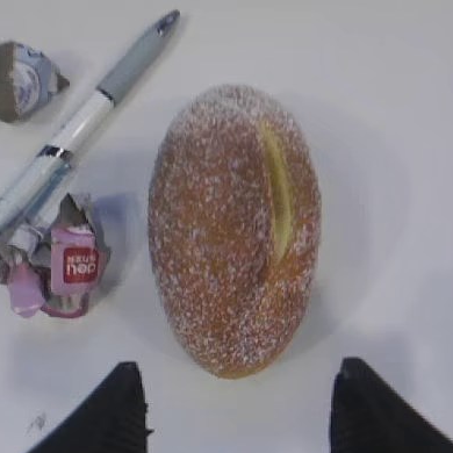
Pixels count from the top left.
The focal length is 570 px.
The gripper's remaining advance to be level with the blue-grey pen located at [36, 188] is 0.142 m.
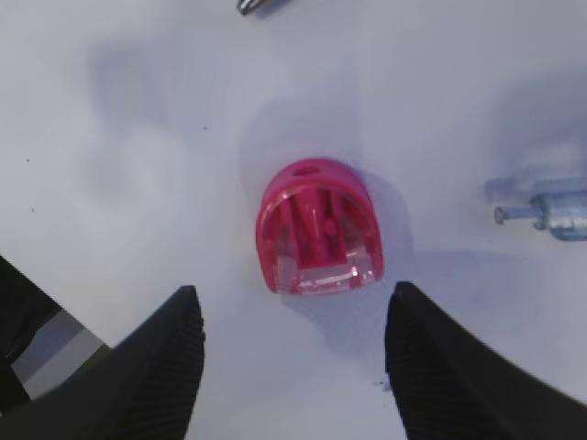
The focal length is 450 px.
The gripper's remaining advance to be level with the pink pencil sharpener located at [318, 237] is 0.015 m.
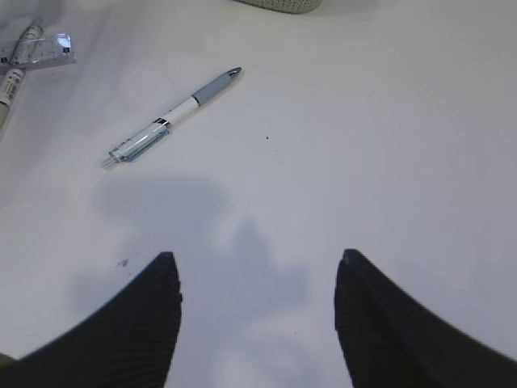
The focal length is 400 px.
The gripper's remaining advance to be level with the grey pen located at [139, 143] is 0.203 m.
